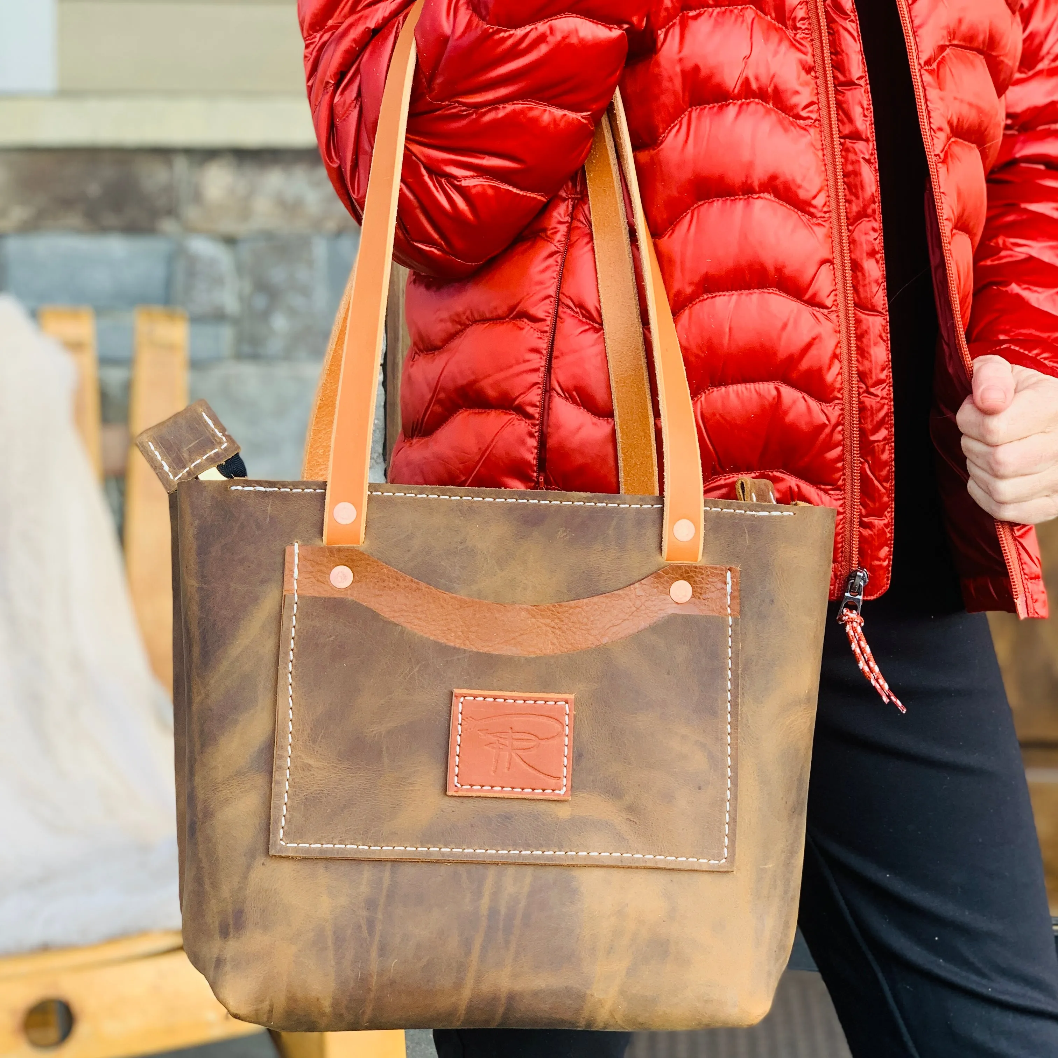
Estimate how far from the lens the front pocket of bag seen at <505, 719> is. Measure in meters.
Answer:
It's about 0.87 meters away.
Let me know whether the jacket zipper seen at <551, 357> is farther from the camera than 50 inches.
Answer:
nope
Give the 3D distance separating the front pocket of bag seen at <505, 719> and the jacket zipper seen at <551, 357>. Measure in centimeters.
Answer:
I'd say 21 centimeters.
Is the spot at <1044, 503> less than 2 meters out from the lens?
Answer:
yep
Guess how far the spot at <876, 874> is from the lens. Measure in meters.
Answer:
It's 1.00 meters away.
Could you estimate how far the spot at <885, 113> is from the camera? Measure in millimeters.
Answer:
Its depth is about 995 millimeters.
